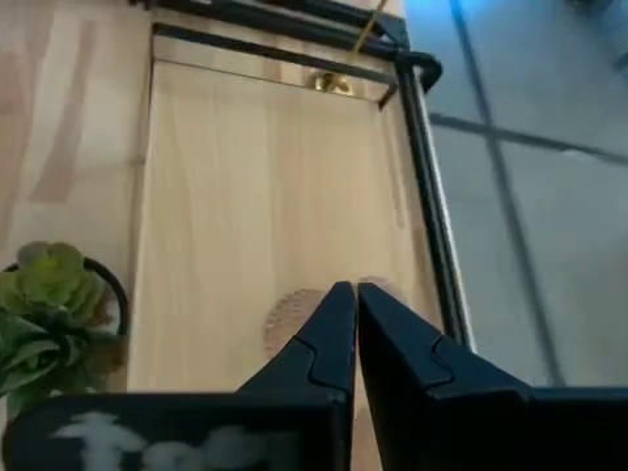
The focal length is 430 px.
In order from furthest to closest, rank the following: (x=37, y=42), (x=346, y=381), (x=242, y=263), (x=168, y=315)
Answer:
(x=37, y=42), (x=242, y=263), (x=168, y=315), (x=346, y=381)

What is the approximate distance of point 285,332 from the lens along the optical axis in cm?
28.0

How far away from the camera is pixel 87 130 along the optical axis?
1.426 feet

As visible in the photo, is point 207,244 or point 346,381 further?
point 207,244

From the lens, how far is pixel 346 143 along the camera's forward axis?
1.177 feet

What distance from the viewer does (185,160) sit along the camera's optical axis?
0.984 ft

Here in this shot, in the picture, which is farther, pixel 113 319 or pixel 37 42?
pixel 37 42

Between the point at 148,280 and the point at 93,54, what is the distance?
33.7cm

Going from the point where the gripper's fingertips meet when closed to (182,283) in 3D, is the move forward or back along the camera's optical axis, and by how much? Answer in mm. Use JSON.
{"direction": "forward", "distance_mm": 160}

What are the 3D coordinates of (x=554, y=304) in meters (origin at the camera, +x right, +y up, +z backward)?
(1.017, -0.290, -1.760)

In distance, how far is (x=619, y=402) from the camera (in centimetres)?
3.4

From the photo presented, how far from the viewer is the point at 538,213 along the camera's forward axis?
195.2cm

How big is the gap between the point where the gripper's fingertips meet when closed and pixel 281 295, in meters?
0.185

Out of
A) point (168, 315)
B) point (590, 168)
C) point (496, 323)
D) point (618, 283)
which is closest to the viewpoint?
point (168, 315)

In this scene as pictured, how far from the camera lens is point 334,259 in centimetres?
31.3

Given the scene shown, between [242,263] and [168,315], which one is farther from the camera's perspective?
[242,263]

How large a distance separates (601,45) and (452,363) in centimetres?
366.7

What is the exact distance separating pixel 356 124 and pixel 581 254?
6.556 ft

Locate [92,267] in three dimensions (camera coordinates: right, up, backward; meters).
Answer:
(-0.169, -0.024, -0.327)

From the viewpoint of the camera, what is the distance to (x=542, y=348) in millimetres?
1641

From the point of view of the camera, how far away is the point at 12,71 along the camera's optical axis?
1.410 ft

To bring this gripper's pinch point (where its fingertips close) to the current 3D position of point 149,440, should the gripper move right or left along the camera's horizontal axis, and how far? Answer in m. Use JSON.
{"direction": "left", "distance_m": 0.026}

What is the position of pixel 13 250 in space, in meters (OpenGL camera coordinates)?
(-0.262, -0.013, -0.373)

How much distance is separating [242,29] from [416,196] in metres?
0.320

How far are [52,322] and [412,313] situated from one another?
275mm

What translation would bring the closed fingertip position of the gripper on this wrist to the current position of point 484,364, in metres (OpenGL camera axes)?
(0.013, -0.002, 0.044)

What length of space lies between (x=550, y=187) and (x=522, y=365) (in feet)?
3.125
